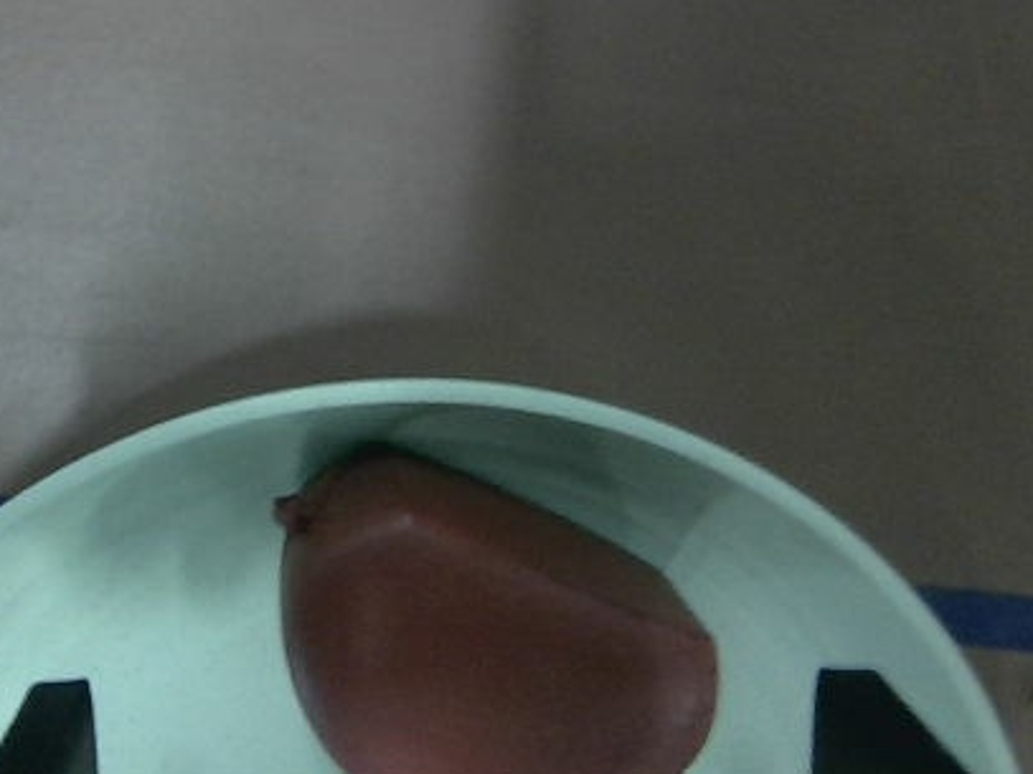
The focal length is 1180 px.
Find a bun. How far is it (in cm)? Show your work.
Pixel: (498, 686)
Edges: (282, 572), (691, 763)
Size in pixels = sqrt((691 - 282)^2 + (763 - 572)^2) = 451 px
Real size ≈ 6.1 cm
Distance = focal length * real size / size in pixels = 1180 * 6.1 / 451 = 16.0 cm
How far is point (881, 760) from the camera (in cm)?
12.6
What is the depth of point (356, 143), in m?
0.182
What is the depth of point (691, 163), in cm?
18.4
